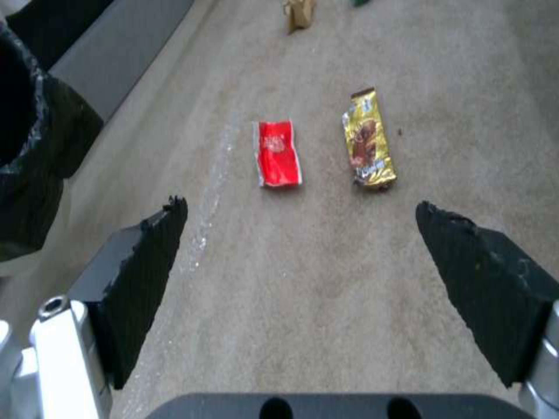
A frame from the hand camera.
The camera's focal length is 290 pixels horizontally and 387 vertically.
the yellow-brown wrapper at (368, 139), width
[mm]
76 mm
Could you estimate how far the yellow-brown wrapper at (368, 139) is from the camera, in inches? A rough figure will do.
22 in
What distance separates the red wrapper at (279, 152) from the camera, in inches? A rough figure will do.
23 in
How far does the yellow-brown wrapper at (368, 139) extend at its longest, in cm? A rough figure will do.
20 cm
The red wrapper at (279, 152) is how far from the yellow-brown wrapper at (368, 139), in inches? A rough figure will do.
7 in
